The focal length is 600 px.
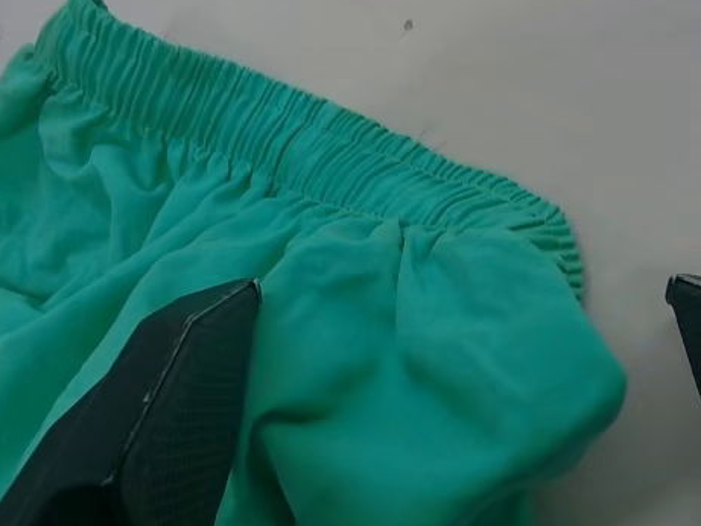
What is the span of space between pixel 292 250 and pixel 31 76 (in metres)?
0.10

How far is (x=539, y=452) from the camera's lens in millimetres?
75

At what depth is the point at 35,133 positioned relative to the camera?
0.16 m

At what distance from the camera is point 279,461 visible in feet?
0.30

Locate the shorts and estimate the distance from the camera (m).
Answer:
(429, 388), 0.087 m

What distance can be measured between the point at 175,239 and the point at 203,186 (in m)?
0.01

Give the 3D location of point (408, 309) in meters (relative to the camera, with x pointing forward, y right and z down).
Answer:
(0.095, 0.009, 0.007)

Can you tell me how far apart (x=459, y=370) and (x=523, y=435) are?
1.3 cm

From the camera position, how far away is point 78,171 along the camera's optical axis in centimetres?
15.1

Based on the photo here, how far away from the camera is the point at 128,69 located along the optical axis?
0.14 m

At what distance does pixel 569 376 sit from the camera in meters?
0.08

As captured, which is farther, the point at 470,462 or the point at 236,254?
the point at 236,254

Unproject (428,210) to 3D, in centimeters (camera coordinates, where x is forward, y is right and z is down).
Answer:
(11.4, 1.5, -1.0)

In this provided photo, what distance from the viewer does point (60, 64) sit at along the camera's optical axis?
150 millimetres

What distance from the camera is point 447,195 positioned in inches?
4.52

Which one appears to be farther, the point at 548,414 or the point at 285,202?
the point at 285,202

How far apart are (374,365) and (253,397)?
19 millimetres
